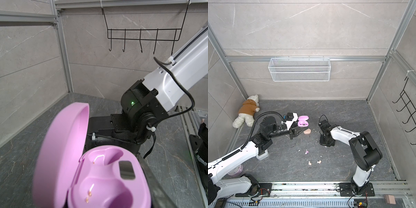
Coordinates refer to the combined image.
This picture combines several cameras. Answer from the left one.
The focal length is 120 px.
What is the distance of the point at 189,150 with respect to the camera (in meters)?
0.441

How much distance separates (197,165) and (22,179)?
579 mm

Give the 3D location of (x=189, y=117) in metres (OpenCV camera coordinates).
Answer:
(0.450, 0.066, 0.584)

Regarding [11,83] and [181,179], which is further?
[11,83]

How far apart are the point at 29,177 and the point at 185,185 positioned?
0.489 m

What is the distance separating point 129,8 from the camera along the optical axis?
0.517m

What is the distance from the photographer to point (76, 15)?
0.619 metres

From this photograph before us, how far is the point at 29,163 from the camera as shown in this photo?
432mm

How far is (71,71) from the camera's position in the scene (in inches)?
32.28

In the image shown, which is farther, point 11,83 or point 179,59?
point 11,83

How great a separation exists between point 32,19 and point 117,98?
590mm

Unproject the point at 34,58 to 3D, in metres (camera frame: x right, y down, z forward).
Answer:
(-0.347, -0.211, 0.591)

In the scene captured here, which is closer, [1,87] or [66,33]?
[1,87]

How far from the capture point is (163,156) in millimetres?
425

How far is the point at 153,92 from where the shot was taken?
186 millimetres

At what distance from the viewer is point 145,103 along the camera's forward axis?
0.188m

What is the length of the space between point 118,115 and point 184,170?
329mm
